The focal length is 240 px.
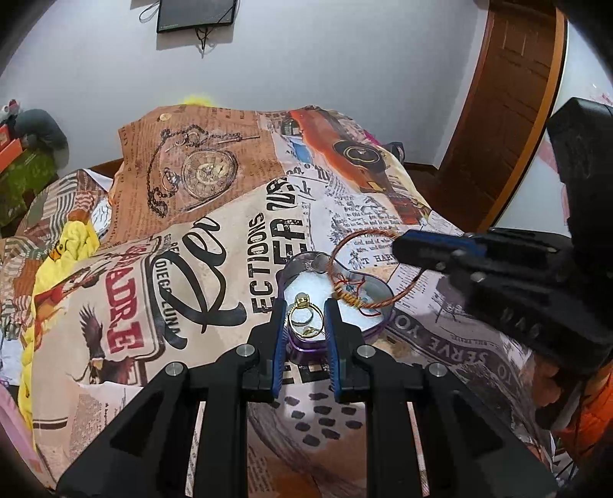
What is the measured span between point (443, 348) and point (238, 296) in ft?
0.672

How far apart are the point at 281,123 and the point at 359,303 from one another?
0.674 meters

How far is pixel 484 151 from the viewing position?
1.399 meters

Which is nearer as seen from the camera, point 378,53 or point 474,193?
point 378,53

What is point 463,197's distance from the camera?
171.4 centimetres

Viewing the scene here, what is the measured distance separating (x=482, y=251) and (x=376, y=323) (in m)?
0.098

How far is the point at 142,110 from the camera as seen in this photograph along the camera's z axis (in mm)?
911

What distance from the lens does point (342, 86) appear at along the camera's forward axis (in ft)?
4.079

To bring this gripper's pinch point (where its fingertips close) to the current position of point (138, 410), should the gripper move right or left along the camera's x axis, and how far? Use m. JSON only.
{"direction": "left", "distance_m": 0.050}

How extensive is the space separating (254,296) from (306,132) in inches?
23.84

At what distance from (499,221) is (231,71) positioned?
1.681 meters

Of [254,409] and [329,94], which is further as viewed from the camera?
[329,94]

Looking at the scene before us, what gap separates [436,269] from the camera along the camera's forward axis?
12.2 cm

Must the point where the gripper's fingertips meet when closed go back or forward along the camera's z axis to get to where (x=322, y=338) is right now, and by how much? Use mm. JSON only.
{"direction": "forward", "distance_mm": 27}

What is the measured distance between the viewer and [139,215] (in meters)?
0.399

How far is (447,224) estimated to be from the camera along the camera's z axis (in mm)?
351

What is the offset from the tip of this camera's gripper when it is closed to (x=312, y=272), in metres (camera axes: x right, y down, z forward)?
(0.005, -0.011, 0.092)

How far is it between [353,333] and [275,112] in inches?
32.65

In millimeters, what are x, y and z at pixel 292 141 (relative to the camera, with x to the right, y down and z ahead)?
(-42, -298, 617)

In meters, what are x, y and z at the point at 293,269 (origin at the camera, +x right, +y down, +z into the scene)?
(-0.013, 0.020, 0.213)

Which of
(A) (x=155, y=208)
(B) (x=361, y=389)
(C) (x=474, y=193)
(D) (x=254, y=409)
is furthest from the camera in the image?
(C) (x=474, y=193)

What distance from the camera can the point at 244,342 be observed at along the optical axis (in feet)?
0.604

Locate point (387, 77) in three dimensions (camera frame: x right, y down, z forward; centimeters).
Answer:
(56.0, -117.9, 125.0)

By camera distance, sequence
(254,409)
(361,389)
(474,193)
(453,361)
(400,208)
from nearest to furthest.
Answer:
(361,389), (254,409), (453,361), (400,208), (474,193)

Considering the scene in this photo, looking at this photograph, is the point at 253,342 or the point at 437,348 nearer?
the point at 253,342

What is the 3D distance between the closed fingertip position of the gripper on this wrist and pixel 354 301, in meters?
0.081

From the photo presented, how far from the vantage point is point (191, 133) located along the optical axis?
0.462 m
